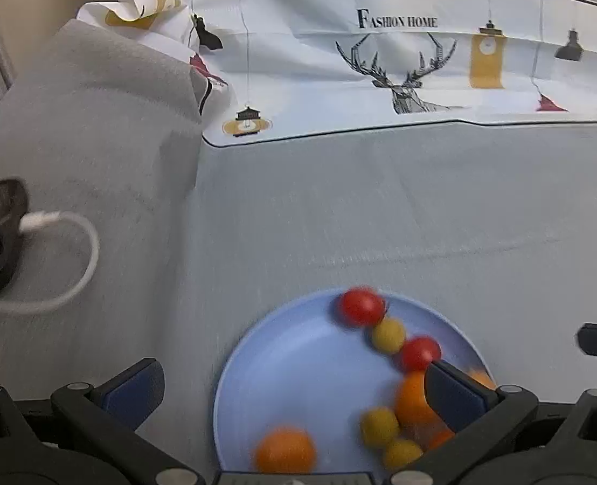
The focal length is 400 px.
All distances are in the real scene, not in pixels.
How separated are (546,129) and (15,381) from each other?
25.40 inches

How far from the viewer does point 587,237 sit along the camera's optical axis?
367 millimetres

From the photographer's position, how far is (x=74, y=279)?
7.67 inches

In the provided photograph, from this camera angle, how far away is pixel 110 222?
0.242m

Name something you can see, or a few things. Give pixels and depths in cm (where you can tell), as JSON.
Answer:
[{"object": "white printed sheet", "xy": [443, 68], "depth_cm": 55.1}, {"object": "red tomato", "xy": [361, 306], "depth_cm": 29.0}, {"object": "white charging cable", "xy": [95, 248]}, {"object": "light blue plate", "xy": [287, 375], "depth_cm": 27.1}]

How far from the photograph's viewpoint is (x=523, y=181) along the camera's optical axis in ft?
1.398

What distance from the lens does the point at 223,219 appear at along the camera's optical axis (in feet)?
1.274

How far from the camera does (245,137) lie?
488mm

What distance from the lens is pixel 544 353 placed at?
0.285 meters

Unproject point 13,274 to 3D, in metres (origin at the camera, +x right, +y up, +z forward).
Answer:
(-0.141, -0.013, 0.162)

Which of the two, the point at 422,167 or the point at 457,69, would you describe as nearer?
the point at 422,167

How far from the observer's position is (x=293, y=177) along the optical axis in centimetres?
43.4

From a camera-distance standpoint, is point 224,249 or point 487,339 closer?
point 487,339

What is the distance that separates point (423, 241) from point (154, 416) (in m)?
0.280

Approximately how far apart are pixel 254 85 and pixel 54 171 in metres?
0.373

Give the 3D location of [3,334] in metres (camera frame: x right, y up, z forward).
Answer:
(-0.140, -0.041, 0.148)

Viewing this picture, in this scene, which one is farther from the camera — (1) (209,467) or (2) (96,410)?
(1) (209,467)

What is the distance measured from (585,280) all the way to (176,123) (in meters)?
0.428
